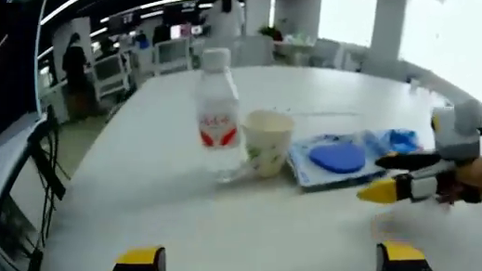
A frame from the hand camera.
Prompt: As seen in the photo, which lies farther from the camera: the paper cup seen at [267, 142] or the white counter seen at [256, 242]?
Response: paper cup

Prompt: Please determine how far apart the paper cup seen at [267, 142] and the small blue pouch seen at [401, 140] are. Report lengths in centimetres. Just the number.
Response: 33.8

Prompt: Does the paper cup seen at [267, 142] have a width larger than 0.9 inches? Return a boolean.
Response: true

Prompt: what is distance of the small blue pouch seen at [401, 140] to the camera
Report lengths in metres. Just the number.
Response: 0.377

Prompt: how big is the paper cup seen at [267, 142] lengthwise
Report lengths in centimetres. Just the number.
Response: 9.3

